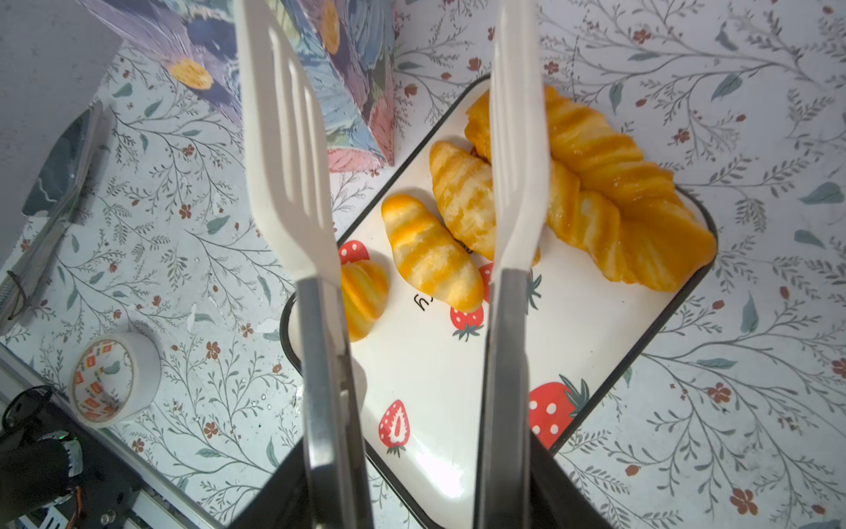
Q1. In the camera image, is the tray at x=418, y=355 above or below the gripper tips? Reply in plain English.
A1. In the camera image, the tray at x=418, y=355 is above the gripper tips.

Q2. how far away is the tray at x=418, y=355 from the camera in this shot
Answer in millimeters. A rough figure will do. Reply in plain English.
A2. It's roughly 291 millimeters from the lens.

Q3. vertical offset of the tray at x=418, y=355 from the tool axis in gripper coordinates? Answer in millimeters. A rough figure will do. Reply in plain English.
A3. The gripper should go 121 millimeters down.

